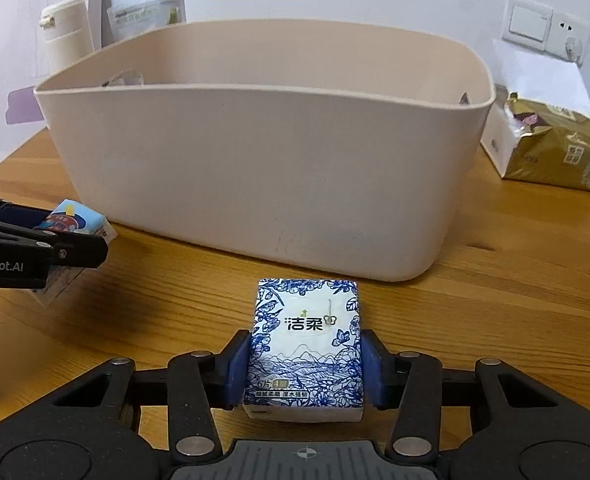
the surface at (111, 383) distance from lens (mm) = 77
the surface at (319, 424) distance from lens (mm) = 141
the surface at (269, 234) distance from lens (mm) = 201
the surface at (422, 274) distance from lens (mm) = 223
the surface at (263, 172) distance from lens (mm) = 170
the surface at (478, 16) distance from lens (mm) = 493
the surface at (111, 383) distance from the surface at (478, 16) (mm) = 694
